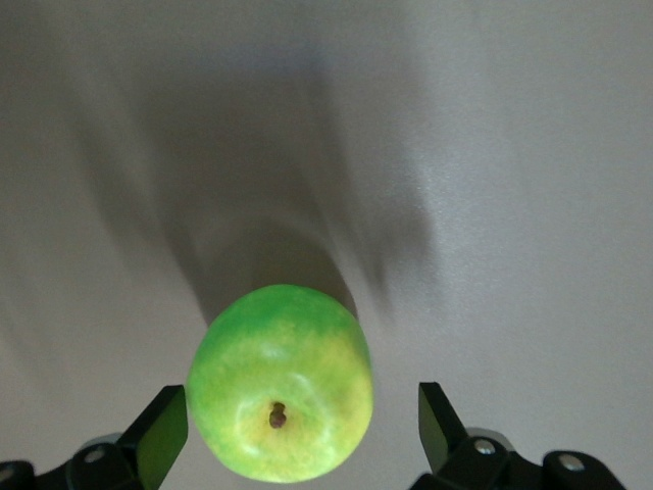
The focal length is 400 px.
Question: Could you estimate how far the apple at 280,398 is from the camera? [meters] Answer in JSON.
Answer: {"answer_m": 0.142}

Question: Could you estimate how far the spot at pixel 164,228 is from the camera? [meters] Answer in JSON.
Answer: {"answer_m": 0.193}

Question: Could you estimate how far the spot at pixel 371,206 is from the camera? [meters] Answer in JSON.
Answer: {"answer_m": 0.183}

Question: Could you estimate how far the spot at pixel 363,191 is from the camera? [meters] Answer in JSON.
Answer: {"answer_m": 0.181}

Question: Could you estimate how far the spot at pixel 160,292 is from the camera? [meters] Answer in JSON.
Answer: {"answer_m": 0.204}

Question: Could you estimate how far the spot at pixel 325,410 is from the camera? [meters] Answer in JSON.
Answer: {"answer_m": 0.141}

